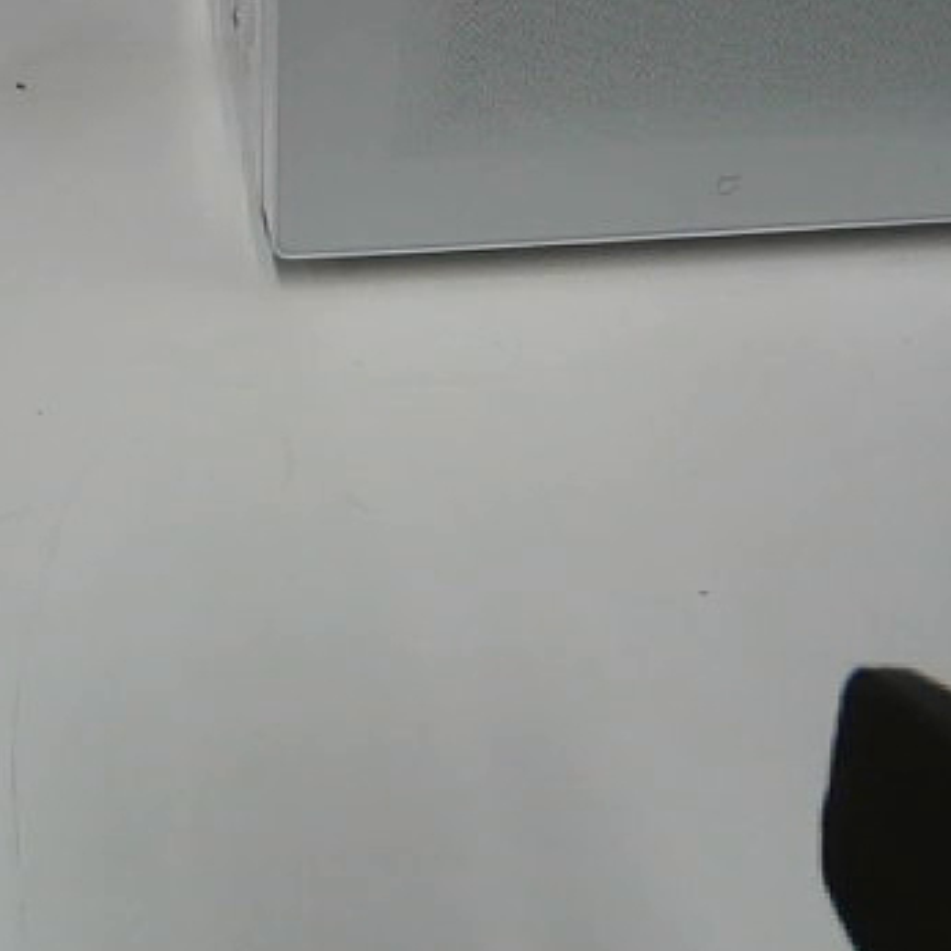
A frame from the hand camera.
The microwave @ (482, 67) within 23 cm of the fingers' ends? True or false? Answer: False.
